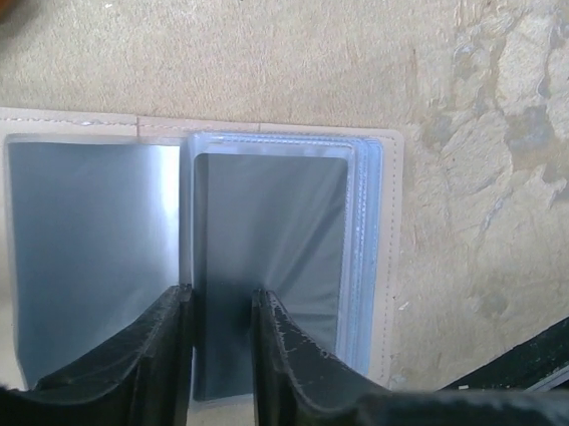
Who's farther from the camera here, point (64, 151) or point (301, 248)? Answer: Point (301, 248).
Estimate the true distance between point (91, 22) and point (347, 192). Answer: Roughly 10.9cm.
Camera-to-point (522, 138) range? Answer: Roughly 19.6cm.
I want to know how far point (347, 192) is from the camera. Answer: Roughly 16.5cm.
